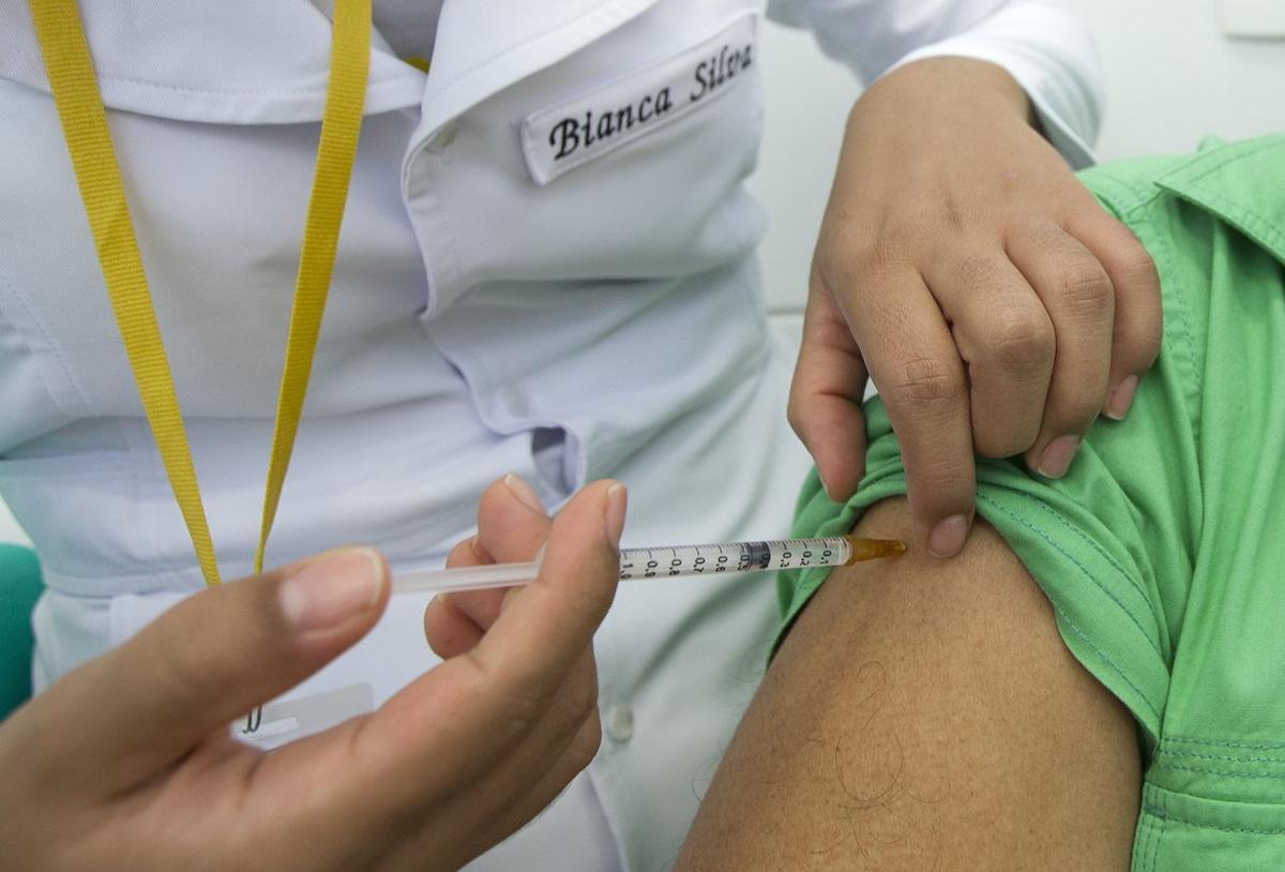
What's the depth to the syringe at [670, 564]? 34.3 cm
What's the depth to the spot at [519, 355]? 44.7 cm
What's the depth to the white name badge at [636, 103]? 41.4 cm
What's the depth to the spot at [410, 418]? 43.9 cm
